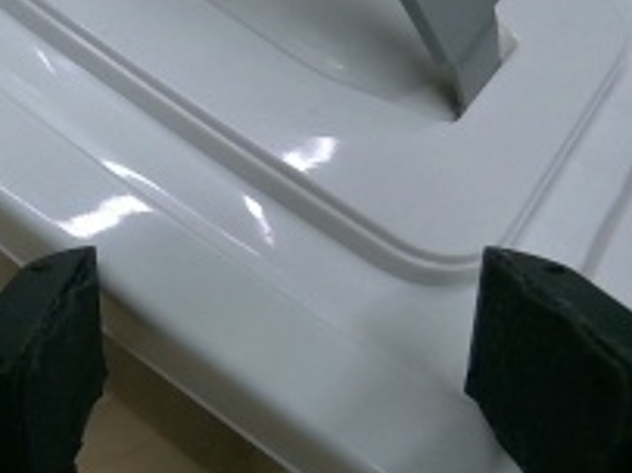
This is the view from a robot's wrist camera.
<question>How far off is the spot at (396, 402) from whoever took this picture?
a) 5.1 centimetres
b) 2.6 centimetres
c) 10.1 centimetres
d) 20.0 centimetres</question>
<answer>c) 10.1 centimetres</answer>
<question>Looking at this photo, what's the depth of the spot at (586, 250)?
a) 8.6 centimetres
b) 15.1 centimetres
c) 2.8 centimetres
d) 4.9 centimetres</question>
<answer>b) 15.1 centimetres</answer>
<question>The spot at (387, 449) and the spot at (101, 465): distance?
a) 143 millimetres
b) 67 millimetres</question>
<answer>a) 143 millimetres</answer>
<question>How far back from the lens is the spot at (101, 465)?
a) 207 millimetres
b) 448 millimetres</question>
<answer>a) 207 millimetres</answer>
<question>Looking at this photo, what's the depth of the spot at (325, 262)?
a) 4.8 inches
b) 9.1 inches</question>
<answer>a) 4.8 inches</answer>
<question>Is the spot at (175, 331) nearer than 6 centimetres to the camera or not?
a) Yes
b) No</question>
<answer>b) No</answer>
